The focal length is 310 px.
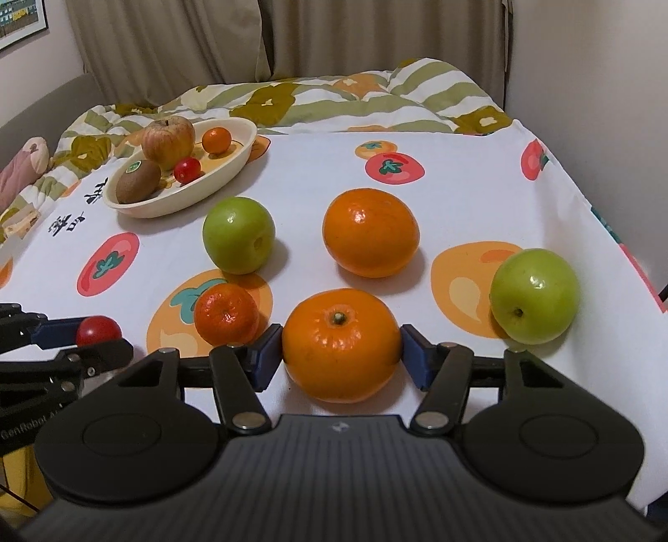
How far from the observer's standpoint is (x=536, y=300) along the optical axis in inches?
5.23

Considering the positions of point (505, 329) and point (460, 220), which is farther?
point (460, 220)

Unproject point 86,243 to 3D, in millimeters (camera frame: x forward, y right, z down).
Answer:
(270, -289, -15)

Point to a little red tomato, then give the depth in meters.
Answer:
(186, 169), 0.292 meters

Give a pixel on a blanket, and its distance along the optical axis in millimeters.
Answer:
(334,98), 818 millimeters

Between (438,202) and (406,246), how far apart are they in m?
0.10

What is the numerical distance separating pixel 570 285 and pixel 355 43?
4.399 feet

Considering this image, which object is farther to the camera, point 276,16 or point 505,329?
point 276,16

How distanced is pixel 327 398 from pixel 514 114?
1377 mm

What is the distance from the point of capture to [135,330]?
0.19 m

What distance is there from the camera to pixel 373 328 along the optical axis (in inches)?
4.63

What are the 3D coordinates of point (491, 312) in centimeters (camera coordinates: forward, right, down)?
(17.5, 9.5, 3.5)

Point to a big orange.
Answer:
(340, 344)

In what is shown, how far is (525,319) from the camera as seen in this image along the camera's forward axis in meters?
0.14

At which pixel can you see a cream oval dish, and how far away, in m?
[234, 166], 0.281 m

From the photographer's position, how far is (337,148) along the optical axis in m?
0.34

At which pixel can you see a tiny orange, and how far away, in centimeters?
(216, 139), 33.0 centimeters

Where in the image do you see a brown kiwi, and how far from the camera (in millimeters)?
[137,181], 276 millimeters

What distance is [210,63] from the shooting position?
1164 mm

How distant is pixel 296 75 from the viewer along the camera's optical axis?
120.6cm

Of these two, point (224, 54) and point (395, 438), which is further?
point (224, 54)

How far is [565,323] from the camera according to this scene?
128 millimetres

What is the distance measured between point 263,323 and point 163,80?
65.43 inches
